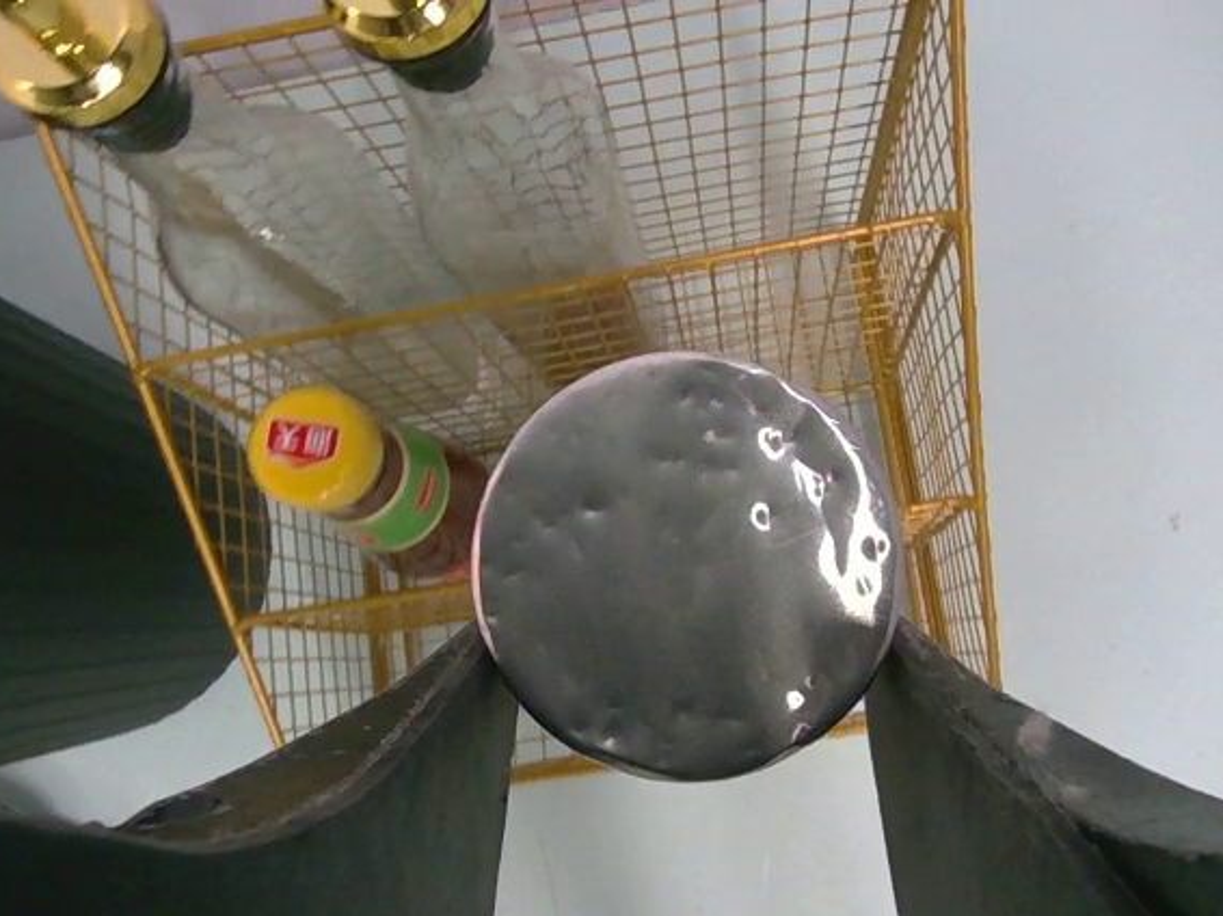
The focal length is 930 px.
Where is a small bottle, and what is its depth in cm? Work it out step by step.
Pixel: (361, 469)
Endpoints: (344, 527), (399, 427)
Span in pixels = sqrt((399 - 344)^2 + (527 - 427)^2) = 114 px
True span: about 3.3 cm
Depth = focal length * true span / span in pixels = 930 * 3.3 / 114 = 26.9 cm
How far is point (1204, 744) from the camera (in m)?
0.431
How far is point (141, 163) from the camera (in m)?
0.212
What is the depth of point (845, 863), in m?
0.436
